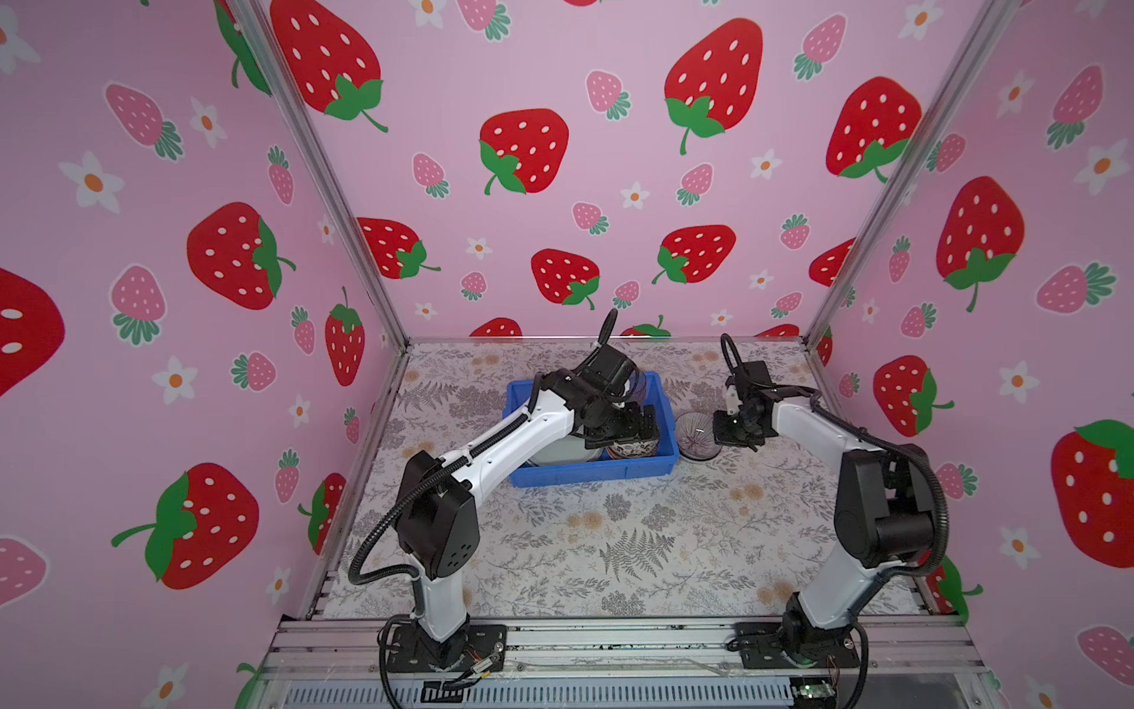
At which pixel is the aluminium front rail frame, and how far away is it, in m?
(305, 663), 0.745 m
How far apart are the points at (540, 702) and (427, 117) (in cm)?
107.5
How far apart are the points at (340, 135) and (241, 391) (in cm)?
52.4
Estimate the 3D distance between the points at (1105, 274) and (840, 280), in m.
0.561
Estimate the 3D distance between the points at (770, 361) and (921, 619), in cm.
64.5
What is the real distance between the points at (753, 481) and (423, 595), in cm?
71.6
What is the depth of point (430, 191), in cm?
94.1
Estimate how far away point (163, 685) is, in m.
0.566
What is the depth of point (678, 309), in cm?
119.7
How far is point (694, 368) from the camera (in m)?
1.179
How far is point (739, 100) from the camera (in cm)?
81.3
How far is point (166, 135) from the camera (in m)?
0.570
